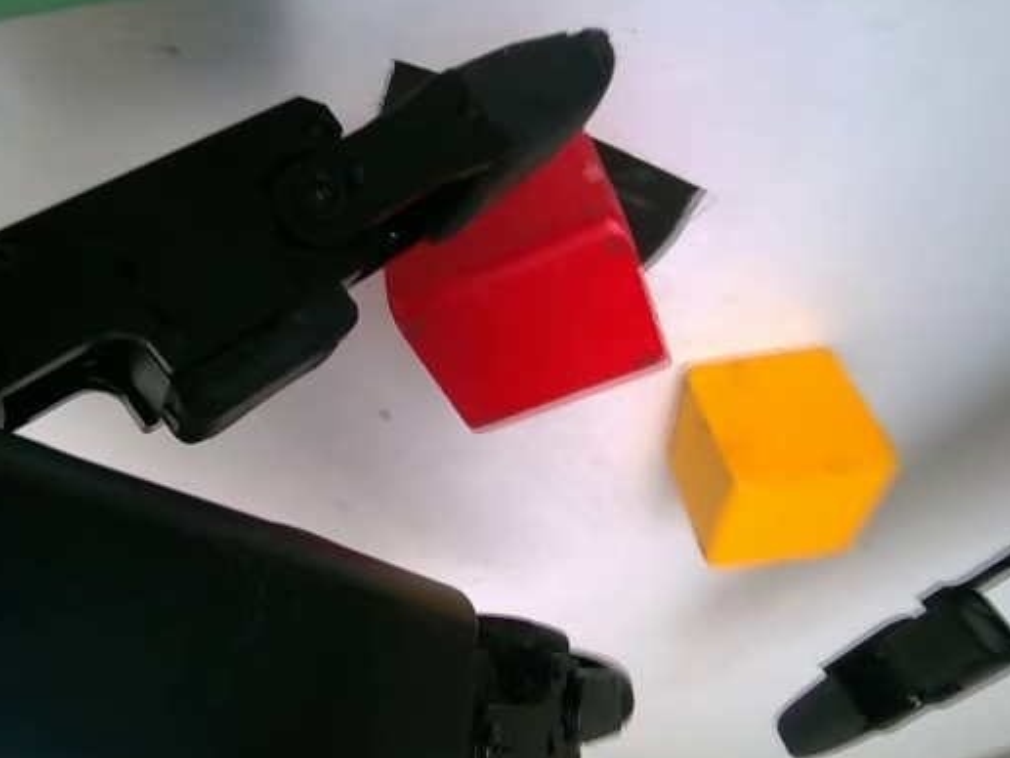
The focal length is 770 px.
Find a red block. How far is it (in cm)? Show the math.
Position in the image: (524, 299)
Opposite edges: (415, 352), (633, 243)
Span in pixels = sqrt((633 - 415)**2 + (352 - 243)**2) = 244 px
True span ~ 4.8 cm
Depth = focal length * true span / span in pixels = 770 * 4.8 / 244 = 15.1 cm
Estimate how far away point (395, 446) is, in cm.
26.7
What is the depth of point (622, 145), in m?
0.18
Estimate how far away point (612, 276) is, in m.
0.15
